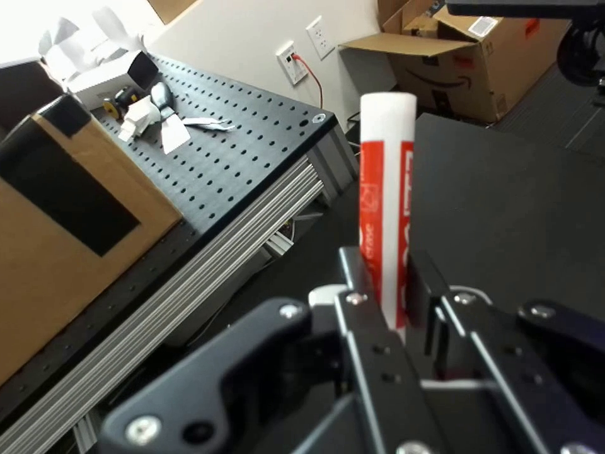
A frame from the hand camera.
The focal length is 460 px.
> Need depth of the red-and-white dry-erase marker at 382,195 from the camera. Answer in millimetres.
152 mm from the camera.
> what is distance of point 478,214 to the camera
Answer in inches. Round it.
Around 17 in.
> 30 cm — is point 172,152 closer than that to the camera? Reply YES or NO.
NO
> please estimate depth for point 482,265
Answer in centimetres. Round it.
39 cm or so.
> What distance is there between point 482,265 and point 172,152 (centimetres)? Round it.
Roughly 37 cm.
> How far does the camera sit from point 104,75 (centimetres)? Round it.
I'd estimate 72 cm.
